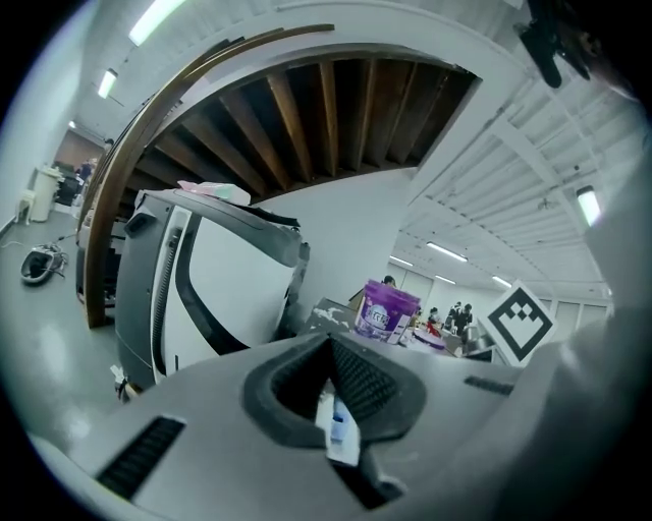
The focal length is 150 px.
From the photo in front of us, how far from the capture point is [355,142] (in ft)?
3.836

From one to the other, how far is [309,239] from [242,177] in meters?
0.904

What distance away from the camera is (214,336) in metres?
0.342

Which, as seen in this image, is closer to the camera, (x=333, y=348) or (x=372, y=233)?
(x=333, y=348)

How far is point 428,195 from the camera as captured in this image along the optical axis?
81.42 inches

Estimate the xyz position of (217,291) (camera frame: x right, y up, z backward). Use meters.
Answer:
(-0.292, -0.087, -0.354)

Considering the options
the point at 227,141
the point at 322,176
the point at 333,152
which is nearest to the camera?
the point at 227,141

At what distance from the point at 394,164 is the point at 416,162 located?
303 millimetres

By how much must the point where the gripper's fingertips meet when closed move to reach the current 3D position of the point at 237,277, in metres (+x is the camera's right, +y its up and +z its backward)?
(-0.245, 0.004, -0.263)

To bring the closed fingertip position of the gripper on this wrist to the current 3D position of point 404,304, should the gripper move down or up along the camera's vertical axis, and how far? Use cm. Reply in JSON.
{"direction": "down", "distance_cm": 5.9}

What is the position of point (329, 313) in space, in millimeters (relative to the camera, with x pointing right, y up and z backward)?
(8, -189, -507)

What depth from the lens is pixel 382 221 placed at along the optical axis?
163.1 centimetres

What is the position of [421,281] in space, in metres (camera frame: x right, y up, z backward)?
(3.329, -0.799, -4.922)

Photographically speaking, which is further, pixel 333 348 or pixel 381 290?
pixel 381 290

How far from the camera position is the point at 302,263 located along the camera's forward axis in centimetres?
124.2

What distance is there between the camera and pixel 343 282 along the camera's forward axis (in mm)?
1627

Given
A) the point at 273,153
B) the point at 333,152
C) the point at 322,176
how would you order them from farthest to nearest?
the point at 322,176 > the point at 333,152 > the point at 273,153

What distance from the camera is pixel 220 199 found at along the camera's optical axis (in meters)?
0.464

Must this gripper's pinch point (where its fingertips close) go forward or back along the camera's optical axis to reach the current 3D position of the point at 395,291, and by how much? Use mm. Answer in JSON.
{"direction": "forward", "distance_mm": 243}

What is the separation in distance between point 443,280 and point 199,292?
6154 millimetres

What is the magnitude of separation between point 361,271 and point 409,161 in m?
1.473

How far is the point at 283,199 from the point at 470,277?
19.297 ft

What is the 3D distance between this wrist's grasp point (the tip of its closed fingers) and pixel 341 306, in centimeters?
57.6

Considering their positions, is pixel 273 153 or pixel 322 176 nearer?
pixel 273 153

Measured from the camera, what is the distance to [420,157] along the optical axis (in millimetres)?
1459

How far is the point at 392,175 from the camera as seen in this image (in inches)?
63.51

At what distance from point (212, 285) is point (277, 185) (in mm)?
1530
